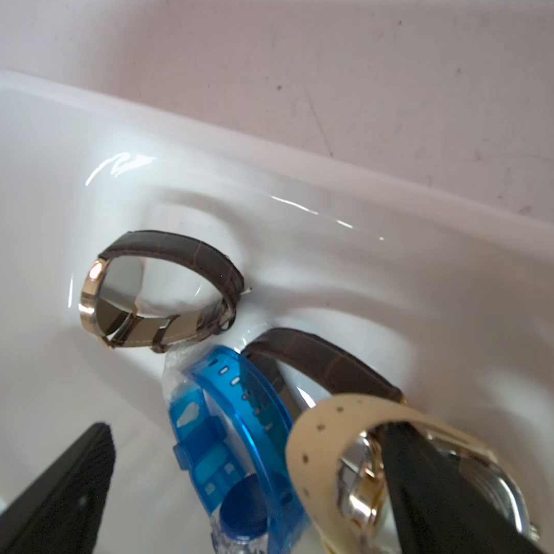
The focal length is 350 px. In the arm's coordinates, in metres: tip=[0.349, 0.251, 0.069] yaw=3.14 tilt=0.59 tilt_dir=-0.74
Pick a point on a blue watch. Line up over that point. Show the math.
Blue watch: at (226, 379)
Where the gripper would land: (317, 365)
Gap right in the image: about -0.026 m
Gap up in the image: about 0.001 m
Image right, in the arm's axes = (cos(yaw), sin(yaw)) = (cos(3.14), sin(3.14)) = (-1.000, 0.002)
Image up, in the arm's axes = (-sin(yaw), cos(yaw)) = (-0.002, -1.000)
Move = gap right * image right + gap up * image up = -0.026 * (-1.000, 0.002) + 0.001 * (-0.002, -1.000) = (0.026, -0.001) m
Goal = tip + move = (0.349, 0.251) + (0.026, -0.001) = (0.375, 0.250) m
Distance to move = sqrt(0.026^2 + (-0.001)^2) = 0.026 m
Lined up already (within 0.02 m)? 0.026 >= 0.02, so no
